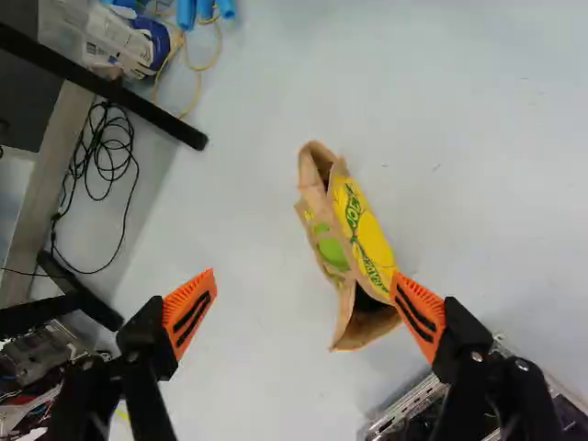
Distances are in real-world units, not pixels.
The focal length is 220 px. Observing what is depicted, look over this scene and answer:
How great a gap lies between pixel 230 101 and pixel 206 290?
88.0 centimetres

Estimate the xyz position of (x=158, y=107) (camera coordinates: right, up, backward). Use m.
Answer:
(-0.538, 0.456, -0.808)

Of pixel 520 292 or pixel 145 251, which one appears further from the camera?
pixel 145 251

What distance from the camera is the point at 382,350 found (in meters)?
0.749

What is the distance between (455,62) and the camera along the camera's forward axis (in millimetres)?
678

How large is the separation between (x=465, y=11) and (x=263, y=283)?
3.710 feet

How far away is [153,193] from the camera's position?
915mm

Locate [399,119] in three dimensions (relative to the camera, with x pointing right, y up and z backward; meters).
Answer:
(0.318, 0.362, -0.717)

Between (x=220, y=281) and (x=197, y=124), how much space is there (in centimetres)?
62.7

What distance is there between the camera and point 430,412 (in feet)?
2.100

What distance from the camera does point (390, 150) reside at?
0.726 meters

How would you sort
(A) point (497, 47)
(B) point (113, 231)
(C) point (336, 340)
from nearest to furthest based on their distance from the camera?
1. (C) point (336, 340)
2. (A) point (497, 47)
3. (B) point (113, 231)

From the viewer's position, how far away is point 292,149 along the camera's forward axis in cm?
78.8

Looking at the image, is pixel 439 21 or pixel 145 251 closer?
pixel 439 21

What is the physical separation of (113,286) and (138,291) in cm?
14.1

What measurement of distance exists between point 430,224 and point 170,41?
46.79 inches

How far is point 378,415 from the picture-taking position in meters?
0.761

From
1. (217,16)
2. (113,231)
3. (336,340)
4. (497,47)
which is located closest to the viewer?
(336,340)

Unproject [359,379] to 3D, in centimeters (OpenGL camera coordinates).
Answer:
(20.1, -52.9, -76.8)

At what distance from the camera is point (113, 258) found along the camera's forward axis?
0.972 meters

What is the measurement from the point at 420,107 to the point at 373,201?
33.3 cm

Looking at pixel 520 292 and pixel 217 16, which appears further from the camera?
pixel 217 16

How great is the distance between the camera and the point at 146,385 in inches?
3.60
